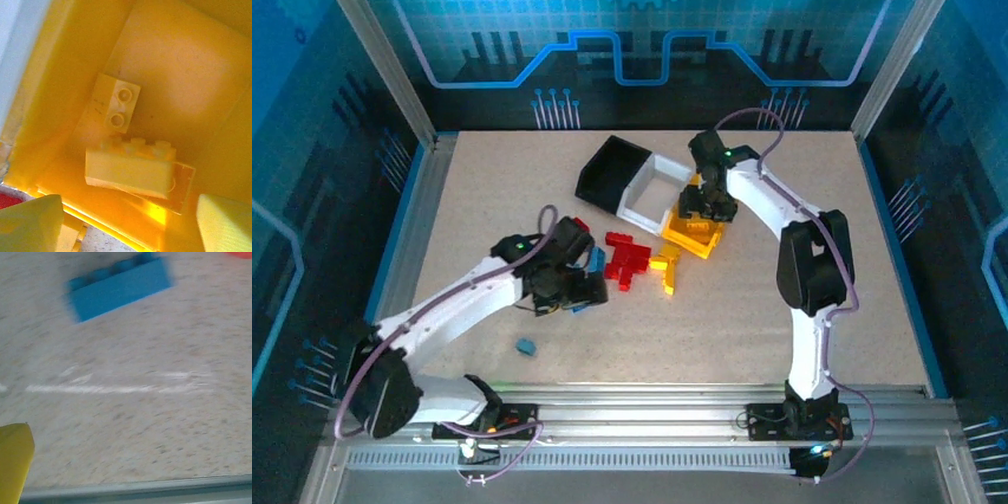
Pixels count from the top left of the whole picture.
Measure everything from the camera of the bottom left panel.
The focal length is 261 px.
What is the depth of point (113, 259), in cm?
17.7
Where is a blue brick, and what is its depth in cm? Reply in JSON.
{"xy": [119, 286], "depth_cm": 15.2}
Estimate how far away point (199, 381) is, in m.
0.220
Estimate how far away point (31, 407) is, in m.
0.196
